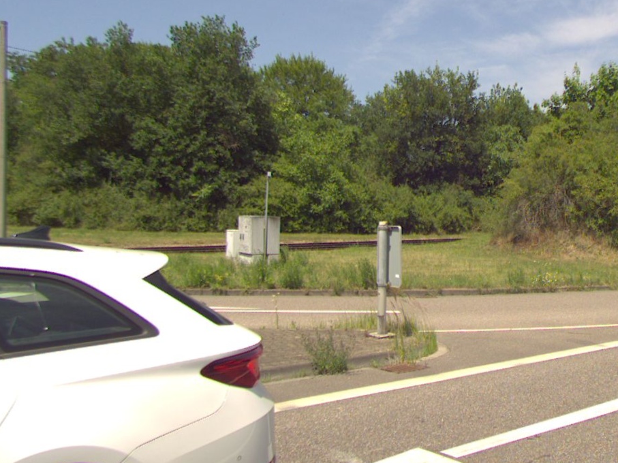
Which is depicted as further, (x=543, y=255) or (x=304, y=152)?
(x=304, y=152)

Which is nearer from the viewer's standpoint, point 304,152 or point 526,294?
point 526,294

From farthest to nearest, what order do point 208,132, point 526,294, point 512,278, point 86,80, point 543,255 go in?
point 86,80 → point 208,132 → point 543,255 → point 512,278 → point 526,294

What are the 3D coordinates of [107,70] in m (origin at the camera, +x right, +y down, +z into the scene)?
(-12.60, -9.91, 45.89)

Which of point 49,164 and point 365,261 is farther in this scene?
point 49,164

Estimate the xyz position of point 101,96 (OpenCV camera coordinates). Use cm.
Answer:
(-1249, -806, 4442)

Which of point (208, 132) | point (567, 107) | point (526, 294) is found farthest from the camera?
point (208, 132)

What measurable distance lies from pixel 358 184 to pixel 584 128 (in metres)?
18.8

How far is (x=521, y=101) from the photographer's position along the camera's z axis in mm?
62212

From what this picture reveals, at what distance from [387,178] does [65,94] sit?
21141mm

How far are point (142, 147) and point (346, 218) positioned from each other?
12842mm

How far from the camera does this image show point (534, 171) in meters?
27.2

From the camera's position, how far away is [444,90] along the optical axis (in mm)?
53550

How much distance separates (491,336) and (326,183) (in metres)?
34.8

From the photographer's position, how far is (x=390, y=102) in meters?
56.8

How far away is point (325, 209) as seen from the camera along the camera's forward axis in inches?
1729

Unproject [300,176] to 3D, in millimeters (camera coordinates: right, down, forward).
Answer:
(-423, -3371, 43547)

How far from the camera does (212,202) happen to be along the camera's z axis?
139ft

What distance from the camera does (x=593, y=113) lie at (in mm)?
28927

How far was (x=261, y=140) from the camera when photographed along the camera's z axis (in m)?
45.8

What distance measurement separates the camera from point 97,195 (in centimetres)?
4265

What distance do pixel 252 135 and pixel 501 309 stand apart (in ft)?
115

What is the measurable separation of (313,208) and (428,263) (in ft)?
71.4
